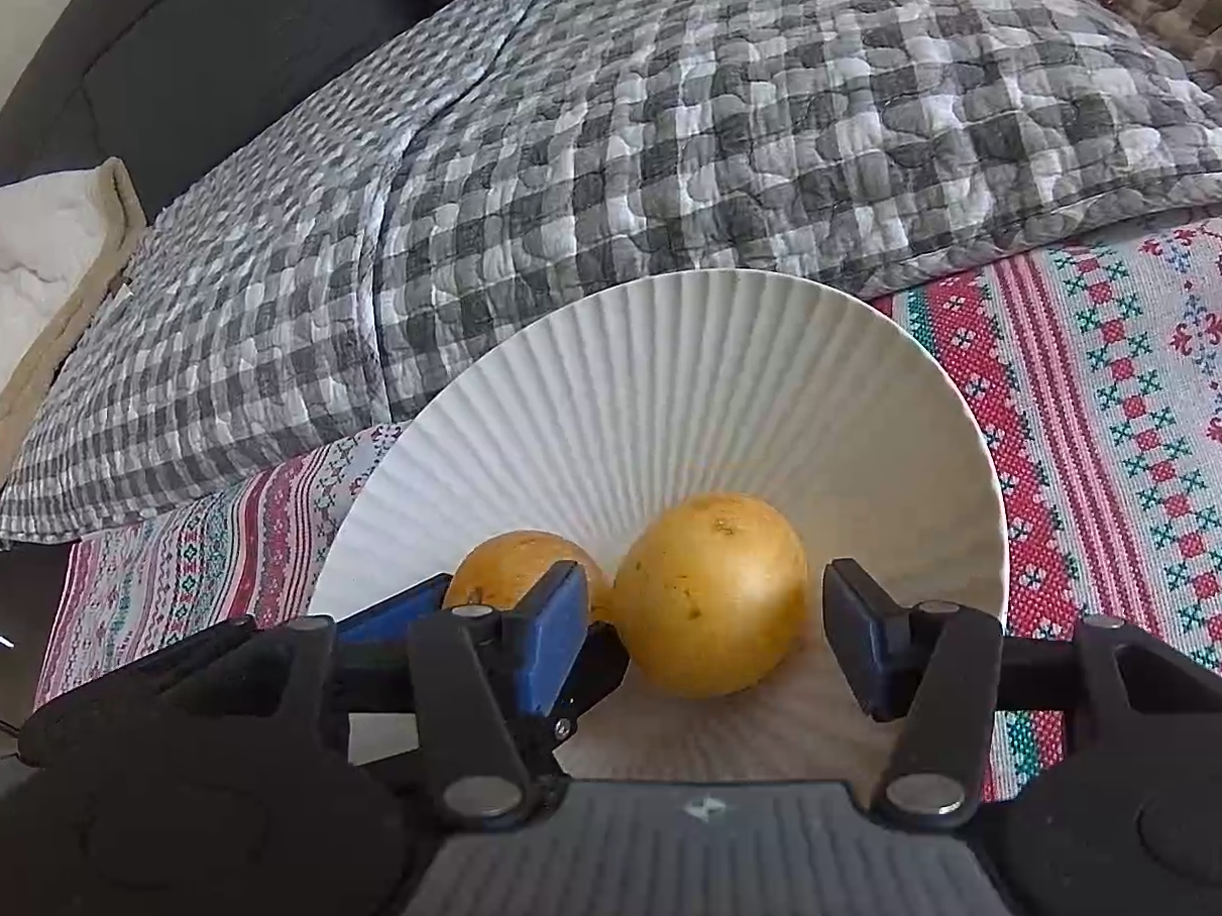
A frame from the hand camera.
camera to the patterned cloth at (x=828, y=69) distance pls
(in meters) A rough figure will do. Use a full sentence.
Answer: From where the picture was taken, the patterned cloth at (x=828, y=69) is about 0.25 m away.
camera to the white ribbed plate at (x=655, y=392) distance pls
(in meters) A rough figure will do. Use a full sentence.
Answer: From where the picture was taken, the white ribbed plate at (x=655, y=392) is about 0.23 m away.
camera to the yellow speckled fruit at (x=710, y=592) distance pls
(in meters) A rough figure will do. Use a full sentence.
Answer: From where the picture was taken, the yellow speckled fruit at (x=710, y=592) is about 0.16 m away.
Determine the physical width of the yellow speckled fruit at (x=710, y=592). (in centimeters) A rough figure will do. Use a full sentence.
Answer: The true width of the yellow speckled fruit at (x=710, y=592) is 5 cm.
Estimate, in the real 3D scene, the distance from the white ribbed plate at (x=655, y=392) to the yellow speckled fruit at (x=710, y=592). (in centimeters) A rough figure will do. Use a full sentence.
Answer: Measured point to point, the white ribbed plate at (x=655, y=392) and the yellow speckled fruit at (x=710, y=592) are 9 cm apart.
